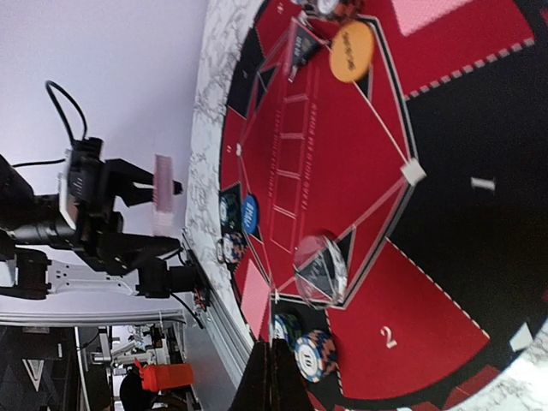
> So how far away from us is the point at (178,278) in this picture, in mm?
623 mm
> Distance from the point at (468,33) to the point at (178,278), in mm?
646 mm
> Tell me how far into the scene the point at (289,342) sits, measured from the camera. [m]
0.251 m
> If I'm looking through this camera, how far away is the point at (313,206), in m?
0.247 m
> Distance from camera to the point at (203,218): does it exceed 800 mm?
no
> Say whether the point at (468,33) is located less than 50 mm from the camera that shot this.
no
